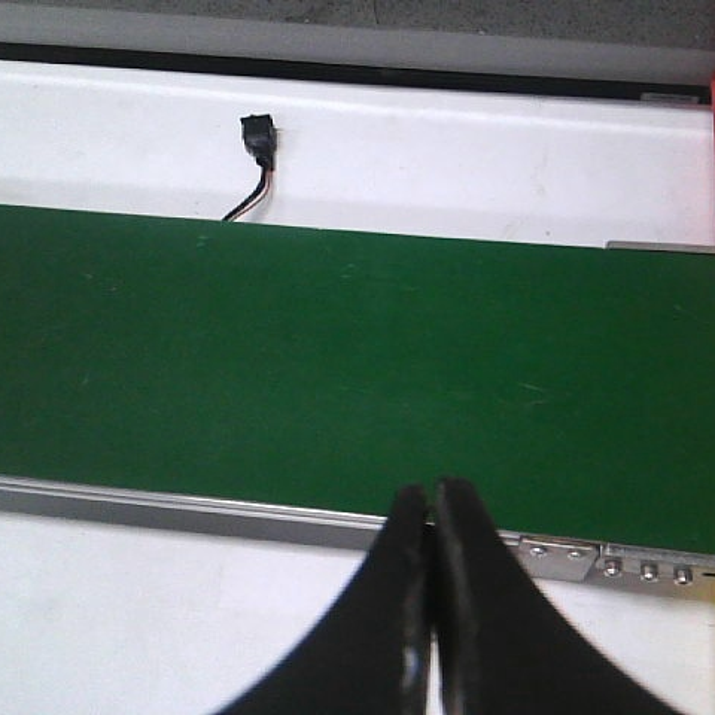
jaw tips to the green conveyor belt near (261, 364) forward along the approach axis: 22.8 cm
fingertip-to-green conveyor belt near (261, 364) lateral offset: left by 8.6 cm
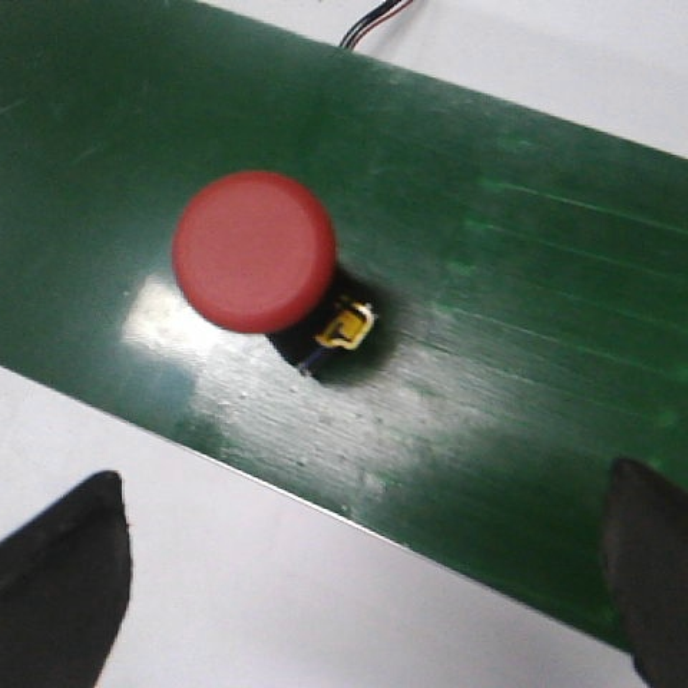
jaw tips to the green conveyor belt near (601, 297) forward along the approach axis: 11.5 cm
fingertip-to-red button near (254, 244) lateral offset: left by 2.8 cm
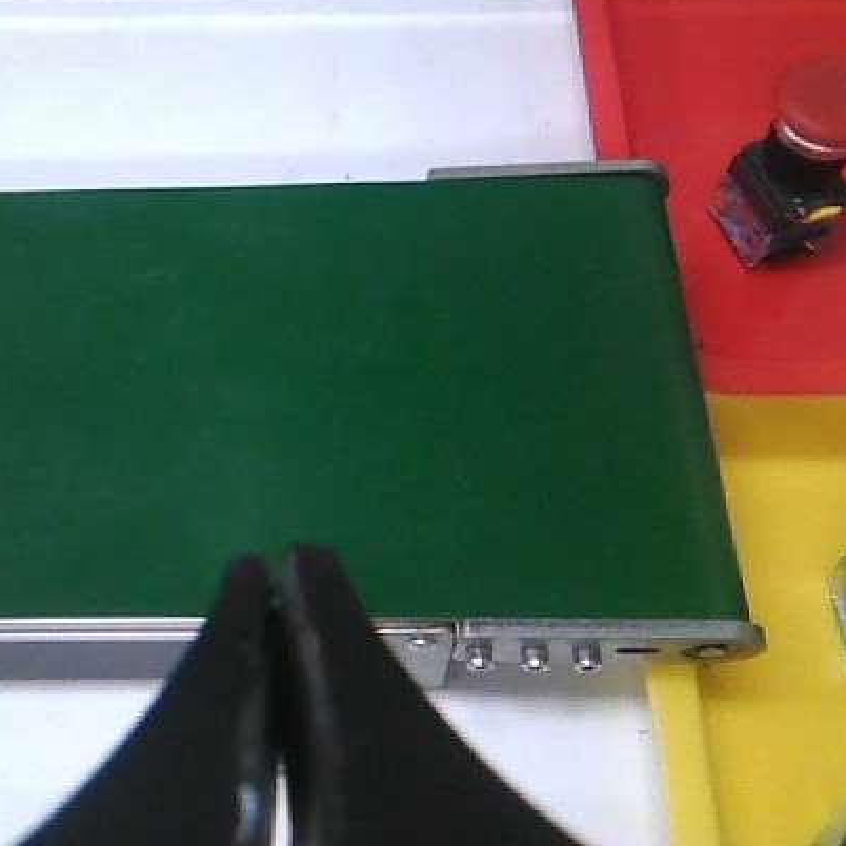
jaw tips to the yellow tray near (779, 737) forward along the approach axis: 15.9 cm
fingertip-to-yellow tray near (779, 737) lateral offset: right by 14.9 cm
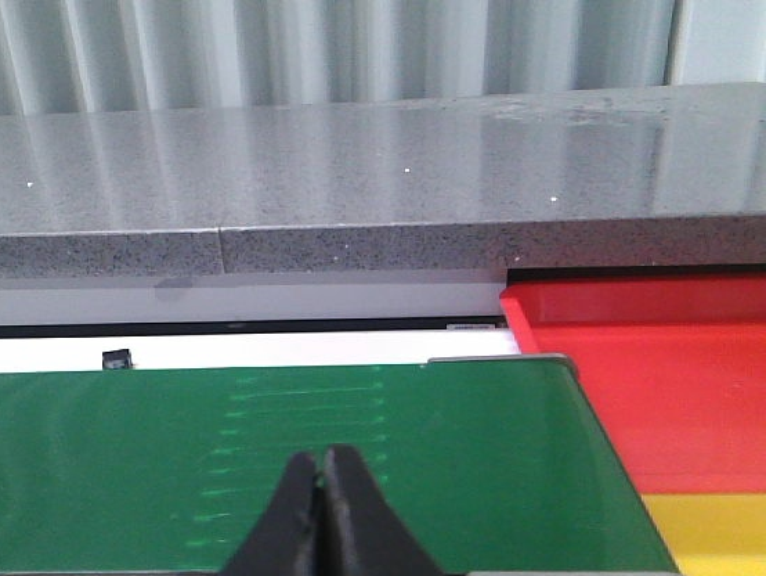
jaw tips to the yellow tray near (715, 532) forward along the approach axis: 17.3 cm
fingertip-to-yellow tray near (715, 532) lateral offset: right by 18.4 cm
